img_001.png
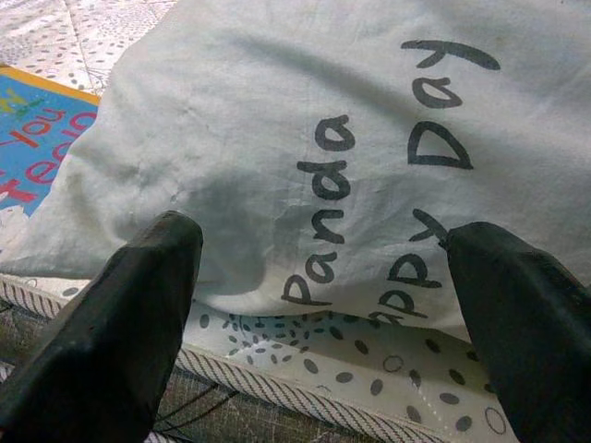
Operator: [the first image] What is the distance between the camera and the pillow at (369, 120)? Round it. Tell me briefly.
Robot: Estimated at 13 centimetres.
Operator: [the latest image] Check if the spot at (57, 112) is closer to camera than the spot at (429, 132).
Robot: no
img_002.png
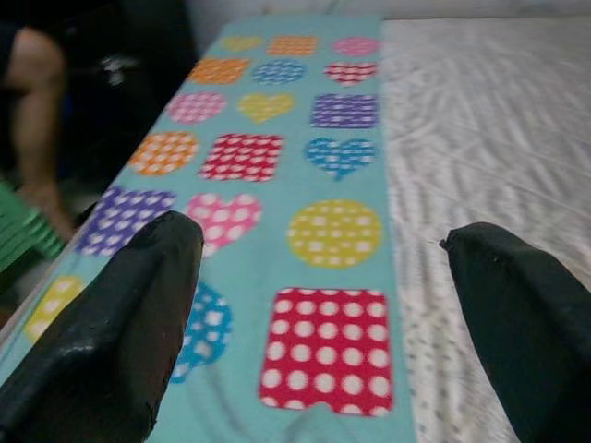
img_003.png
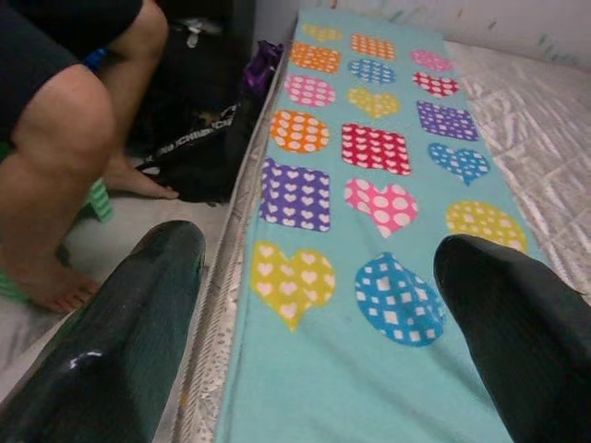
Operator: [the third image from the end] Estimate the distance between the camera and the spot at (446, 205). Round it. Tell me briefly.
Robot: Maybe 13 centimetres.
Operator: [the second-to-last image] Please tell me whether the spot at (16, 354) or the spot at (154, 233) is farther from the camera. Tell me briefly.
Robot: The spot at (16, 354) is farther.
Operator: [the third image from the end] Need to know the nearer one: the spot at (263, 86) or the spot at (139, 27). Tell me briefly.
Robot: It looks like the spot at (263, 86) is nearer.
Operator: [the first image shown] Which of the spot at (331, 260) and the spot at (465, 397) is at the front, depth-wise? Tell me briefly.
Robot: The closer one is the spot at (331, 260).
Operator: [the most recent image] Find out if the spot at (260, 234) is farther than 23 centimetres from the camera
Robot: yes
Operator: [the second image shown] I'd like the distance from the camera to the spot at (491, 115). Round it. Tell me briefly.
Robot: Roughly 75 centimetres.
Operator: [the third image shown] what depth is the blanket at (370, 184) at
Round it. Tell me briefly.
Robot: Approximately 67 centimetres.
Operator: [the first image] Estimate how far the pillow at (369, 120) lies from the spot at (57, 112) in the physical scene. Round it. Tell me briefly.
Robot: They're about 31 centimetres apart.
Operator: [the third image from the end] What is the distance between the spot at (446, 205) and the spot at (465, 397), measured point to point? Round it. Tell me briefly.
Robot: Somewhere around 11 centimetres.
